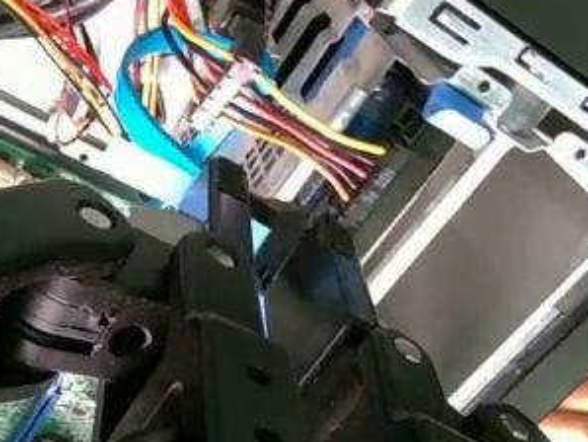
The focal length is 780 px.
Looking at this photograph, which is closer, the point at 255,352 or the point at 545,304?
the point at 255,352

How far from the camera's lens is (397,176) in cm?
21.6

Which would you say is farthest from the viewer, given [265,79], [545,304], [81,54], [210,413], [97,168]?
[97,168]

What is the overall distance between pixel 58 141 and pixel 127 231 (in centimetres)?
24.6

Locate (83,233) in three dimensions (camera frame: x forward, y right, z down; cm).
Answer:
(10.6, -2.9, 0.2)

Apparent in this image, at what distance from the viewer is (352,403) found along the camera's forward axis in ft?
0.407

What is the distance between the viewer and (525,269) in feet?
0.869

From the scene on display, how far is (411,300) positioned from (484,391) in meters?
0.084

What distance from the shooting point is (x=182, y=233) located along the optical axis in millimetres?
129

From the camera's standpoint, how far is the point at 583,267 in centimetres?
22.5

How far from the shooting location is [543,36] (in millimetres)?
182

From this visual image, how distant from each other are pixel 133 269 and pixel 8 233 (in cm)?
2.3

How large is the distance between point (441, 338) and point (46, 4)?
18.5cm

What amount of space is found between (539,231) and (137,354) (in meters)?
0.190

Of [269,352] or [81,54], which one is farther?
[81,54]

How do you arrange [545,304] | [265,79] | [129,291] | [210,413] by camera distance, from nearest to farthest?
[210,413]
[129,291]
[265,79]
[545,304]

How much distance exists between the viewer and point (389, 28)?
221mm

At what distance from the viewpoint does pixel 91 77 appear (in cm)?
26.2

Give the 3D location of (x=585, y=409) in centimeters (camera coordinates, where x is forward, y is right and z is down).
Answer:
(46.9, 17.1, 11.2)

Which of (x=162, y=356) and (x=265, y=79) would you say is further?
(x=265, y=79)

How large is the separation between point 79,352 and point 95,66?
0.574 feet

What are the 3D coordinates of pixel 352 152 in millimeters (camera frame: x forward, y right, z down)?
(204, 14, -17)

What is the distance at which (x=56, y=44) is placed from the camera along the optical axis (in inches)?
10.07
